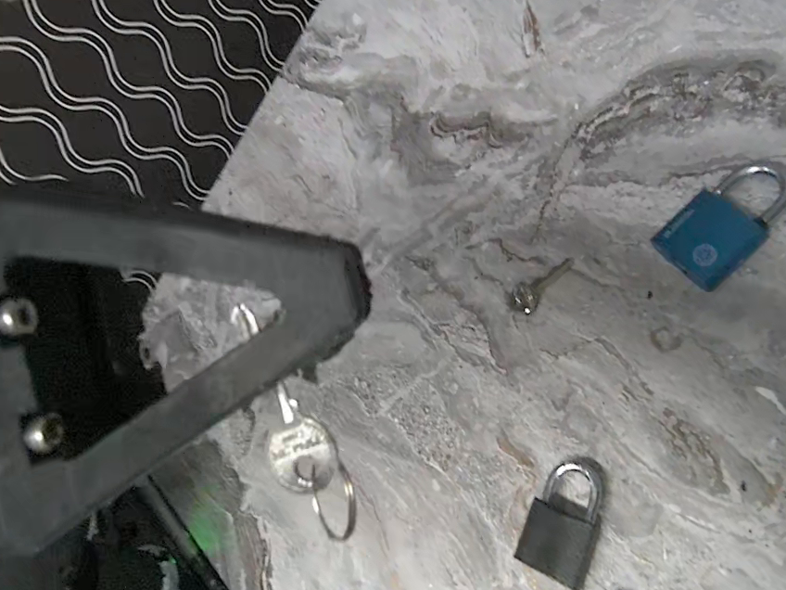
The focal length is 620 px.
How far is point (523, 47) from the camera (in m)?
0.439
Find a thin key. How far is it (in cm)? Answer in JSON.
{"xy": [526, 295], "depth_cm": 35.1}
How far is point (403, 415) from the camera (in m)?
0.375
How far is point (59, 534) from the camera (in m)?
0.118
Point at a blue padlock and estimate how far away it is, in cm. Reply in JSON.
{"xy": [711, 237], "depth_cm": 29.2}
